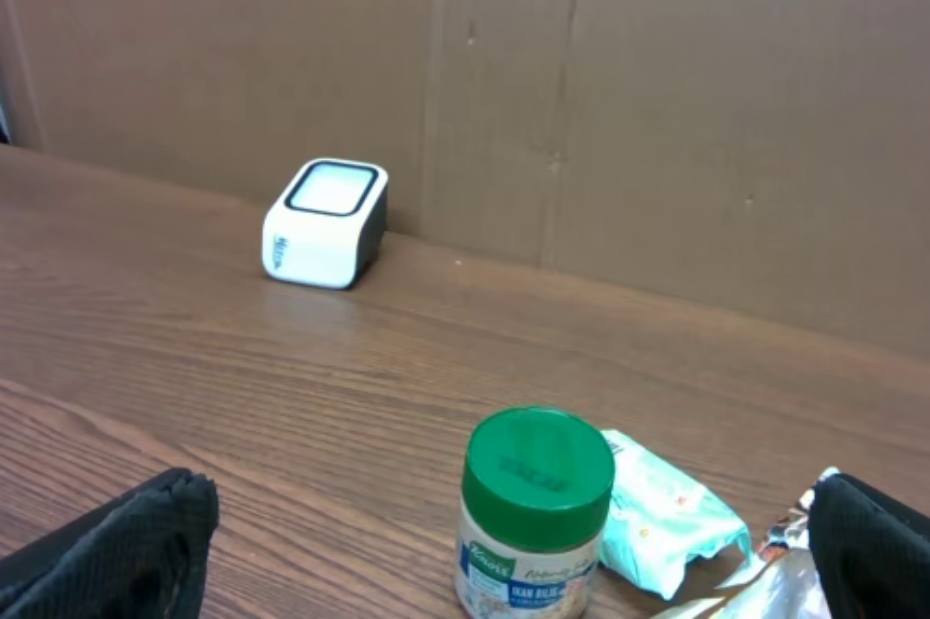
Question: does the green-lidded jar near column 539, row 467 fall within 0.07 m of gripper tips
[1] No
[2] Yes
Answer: [1] No

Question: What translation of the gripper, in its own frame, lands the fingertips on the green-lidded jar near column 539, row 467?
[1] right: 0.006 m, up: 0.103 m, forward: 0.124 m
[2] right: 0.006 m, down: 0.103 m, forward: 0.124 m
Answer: [2] right: 0.006 m, down: 0.103 m, forward: 0.124 m

